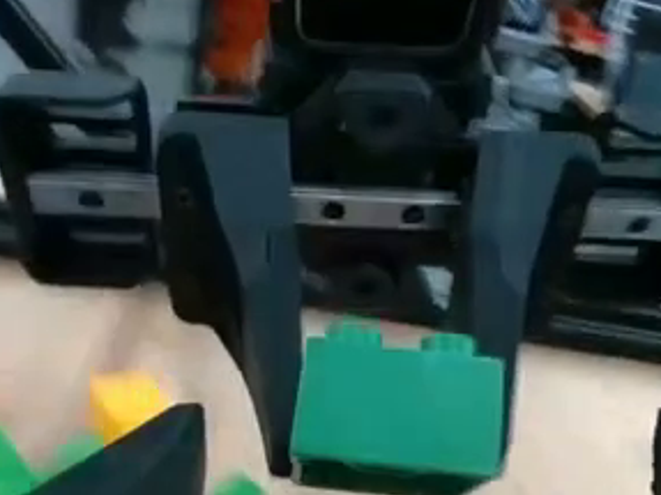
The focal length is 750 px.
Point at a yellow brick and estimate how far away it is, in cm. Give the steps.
Pixel: (127, 401)
Edges: (92, 417), (153, 379)
Size in pixels = sqrt((153 - 92)^2 + (417 - 379)^2) = 72 px
Actual size ≈ 3.7 cm
Distance = focal length * actual size / size in pixels = 750 * 3.7 / 72 = 38.5 cm
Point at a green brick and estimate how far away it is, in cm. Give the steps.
Pixel: (399, 408)
Edges: (298, 401), (501, 404)
Size in pixels = sqrt((501 - 298)^2 + (404 - 401)^2) = 203 px
Actual size ≈ 3.1 cm
Distance = focal length * actual size / size in pixels = 750 * 3.1 / 203 = 11.5 cm
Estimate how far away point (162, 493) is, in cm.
8.6
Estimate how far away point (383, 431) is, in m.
0.111
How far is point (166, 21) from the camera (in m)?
2.620
